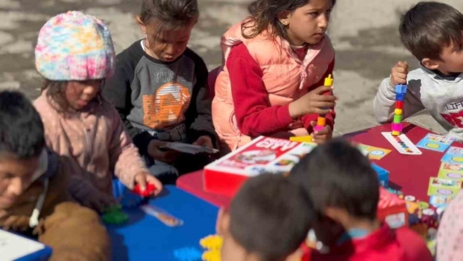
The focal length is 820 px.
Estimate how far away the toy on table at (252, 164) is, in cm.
281.1
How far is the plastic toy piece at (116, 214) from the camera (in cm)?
271.7
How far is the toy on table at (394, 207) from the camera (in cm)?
250.2
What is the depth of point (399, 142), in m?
3.38
